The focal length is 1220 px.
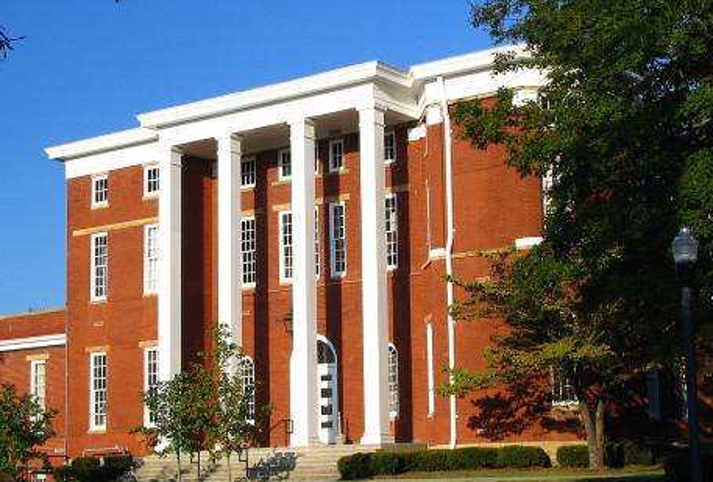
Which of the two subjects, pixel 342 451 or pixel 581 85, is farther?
pixel 342 451

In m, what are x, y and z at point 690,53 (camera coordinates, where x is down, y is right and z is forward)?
(-3.19, 5.69, 20.98)

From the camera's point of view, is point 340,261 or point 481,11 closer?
point 481,11

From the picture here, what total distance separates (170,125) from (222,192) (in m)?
3.42

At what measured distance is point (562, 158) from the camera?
23489 millimetres

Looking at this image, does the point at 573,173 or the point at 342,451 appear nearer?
the point at 573,173

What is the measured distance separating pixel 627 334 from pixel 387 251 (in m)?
13.8

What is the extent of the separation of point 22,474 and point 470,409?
1722 cm

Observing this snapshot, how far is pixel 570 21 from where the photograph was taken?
2267cm

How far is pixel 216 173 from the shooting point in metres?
45.3

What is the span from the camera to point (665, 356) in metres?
23.5

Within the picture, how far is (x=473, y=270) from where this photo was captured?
36020mm

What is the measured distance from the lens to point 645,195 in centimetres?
2281

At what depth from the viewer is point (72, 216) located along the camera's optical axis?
47914 millimetres

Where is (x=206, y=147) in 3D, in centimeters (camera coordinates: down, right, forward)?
(-334, -534, 4330)

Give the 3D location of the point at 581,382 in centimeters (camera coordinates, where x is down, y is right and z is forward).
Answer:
(371, 587, 3202)

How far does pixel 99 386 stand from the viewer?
4608 cm

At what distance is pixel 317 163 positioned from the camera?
42.7 metres

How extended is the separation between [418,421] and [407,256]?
17.8ft

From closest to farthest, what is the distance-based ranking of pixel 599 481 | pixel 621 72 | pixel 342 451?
pixel 621 72 < pixel 599 481 < pixel 342 451

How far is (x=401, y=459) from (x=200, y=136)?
14224 mm

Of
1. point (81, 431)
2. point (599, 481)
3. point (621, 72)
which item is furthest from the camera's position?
point (81, 431)

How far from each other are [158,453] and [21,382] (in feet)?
35.8
